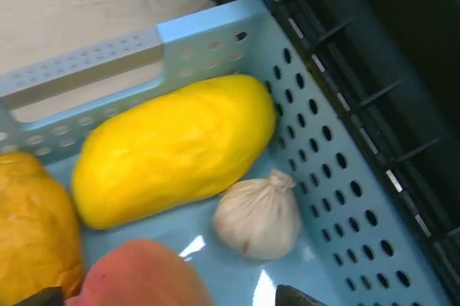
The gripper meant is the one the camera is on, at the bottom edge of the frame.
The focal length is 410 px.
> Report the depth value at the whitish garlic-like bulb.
Roughly 20.9cm.
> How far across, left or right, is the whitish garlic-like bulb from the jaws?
4.5cm to the right.
